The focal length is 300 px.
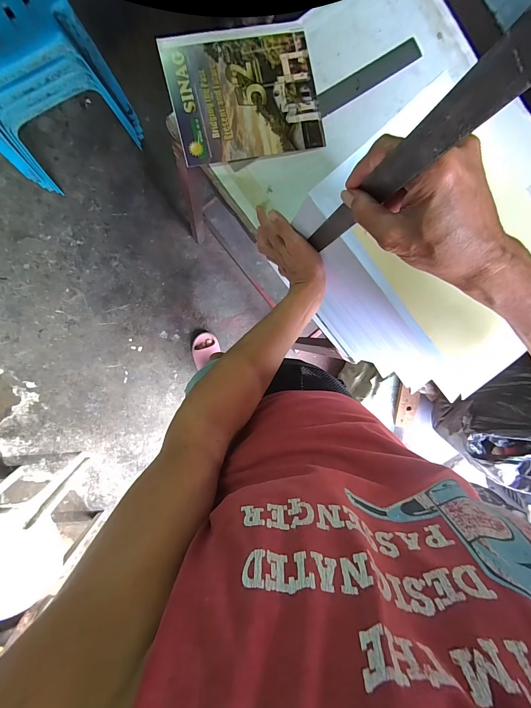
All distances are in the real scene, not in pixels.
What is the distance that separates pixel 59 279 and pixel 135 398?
0.597m

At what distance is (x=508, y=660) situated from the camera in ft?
0.429

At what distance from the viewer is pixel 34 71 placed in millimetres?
758

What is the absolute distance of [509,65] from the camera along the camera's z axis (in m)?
0.126

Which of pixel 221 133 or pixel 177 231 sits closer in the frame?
pixel 221 133

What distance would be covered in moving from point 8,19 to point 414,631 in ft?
4.226

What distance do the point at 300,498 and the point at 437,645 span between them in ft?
0.308

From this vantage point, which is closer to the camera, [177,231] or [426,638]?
[426,638]

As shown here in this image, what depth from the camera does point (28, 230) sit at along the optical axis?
49.47 inches

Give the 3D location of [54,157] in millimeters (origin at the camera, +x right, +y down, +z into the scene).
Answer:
(-871, -810, 1247)

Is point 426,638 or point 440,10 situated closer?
point 426,638

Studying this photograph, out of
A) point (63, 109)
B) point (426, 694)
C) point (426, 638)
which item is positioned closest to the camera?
point (426, 694)

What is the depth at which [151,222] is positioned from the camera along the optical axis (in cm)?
128.1

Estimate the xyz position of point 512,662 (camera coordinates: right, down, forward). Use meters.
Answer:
(0.107, 0.133, 0.131)

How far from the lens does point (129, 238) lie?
4.271 feet

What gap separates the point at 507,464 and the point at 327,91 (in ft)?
3.357

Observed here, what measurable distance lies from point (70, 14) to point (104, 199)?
59.7 cm

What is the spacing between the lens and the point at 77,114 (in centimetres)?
124.2

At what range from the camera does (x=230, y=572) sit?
0.522 ft

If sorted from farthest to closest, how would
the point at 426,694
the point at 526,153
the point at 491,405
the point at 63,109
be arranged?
the point at 63,109, the point at 491,405, the point at 526,153, the point at 426,694

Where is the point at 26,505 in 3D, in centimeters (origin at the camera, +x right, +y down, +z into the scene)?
(-77.5, 49.3, 98.2)

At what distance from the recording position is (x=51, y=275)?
128.3 centimetres

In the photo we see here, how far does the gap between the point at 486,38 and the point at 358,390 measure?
1894 millimetres
